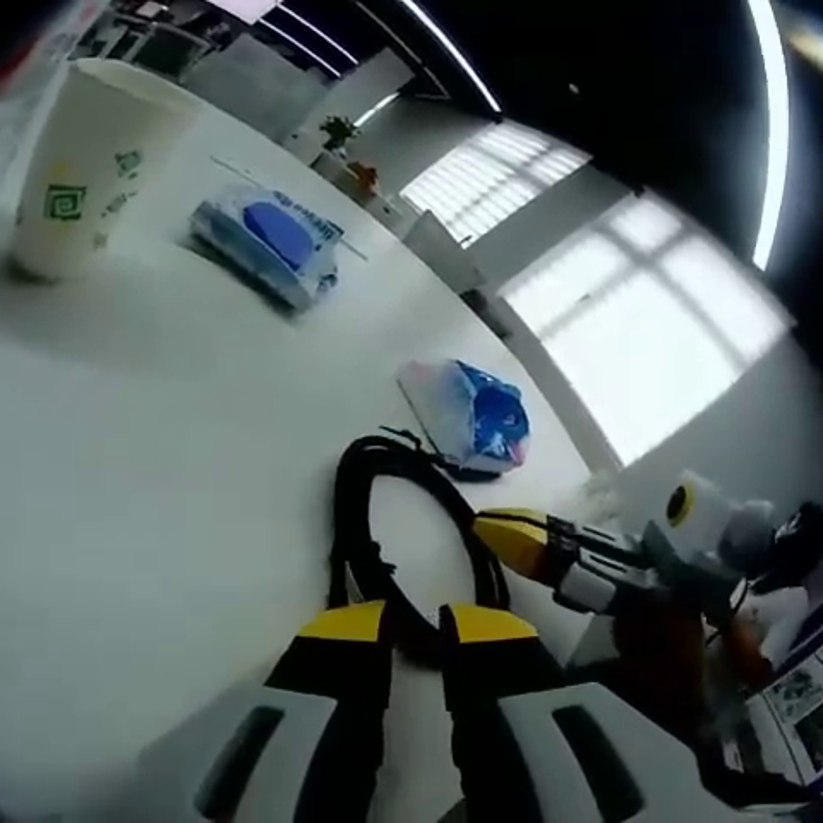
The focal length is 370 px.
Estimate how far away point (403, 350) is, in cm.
40.2
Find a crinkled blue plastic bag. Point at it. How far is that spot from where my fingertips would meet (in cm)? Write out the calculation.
Where the fingertips would meet: pixel (417, 576), depth ~ 12.4 cm
Crinkled blue plastic bag: pixel (472, 415), depth ~ 27.6 cm
Forward = object depth - fingertip depth = 27.6 - 12.4 = 15.2 cm
Right of the fingertips ~ 3.9 cm
Down from the fingertips ~ -6.6 cm
Total distance = sqrt(forward**2 + right**2 + down**2) = sqrt(15.2**2 + 3.9**2 + (-6.6)**2) = 17.0 cm
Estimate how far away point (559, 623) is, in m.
0.295
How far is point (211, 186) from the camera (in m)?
0.256
